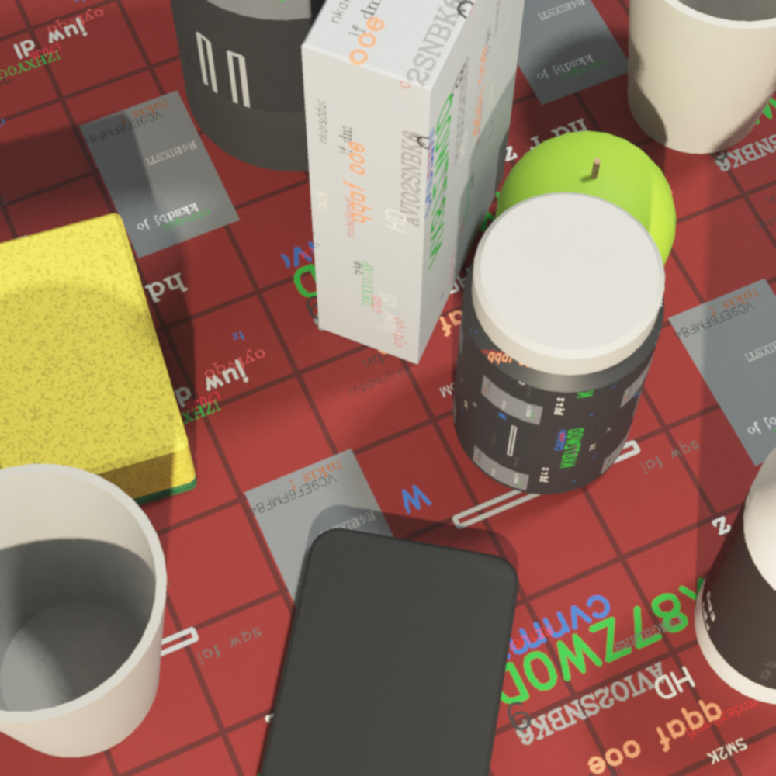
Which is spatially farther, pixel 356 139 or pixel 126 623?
pixel 126 623

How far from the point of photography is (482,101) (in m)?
0.580

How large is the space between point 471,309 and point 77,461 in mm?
144

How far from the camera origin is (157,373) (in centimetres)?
60.5

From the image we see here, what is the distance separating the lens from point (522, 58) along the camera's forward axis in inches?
27.99

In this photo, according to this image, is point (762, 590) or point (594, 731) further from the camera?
point (594, 731)

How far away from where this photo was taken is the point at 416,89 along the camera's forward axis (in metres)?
0.497

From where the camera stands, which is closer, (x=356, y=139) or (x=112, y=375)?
(x=356, y=139)

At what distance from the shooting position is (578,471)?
0.607 meters

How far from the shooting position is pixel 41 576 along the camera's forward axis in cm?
58.6

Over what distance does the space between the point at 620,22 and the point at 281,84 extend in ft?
0.535

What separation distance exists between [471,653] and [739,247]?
19.6cm

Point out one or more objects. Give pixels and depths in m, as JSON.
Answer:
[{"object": "box", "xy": [403, 155], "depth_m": 0.530}, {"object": "sponge", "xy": [86, 363], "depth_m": 0.607}]

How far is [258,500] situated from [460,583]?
0.259 feet

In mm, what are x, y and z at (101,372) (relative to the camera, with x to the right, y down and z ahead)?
(-99, -5, 606)

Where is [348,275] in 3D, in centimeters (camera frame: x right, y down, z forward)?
(-1.4, -3.9, 61.1)

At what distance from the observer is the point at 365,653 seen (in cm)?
59.3

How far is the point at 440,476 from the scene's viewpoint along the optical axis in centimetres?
63.1
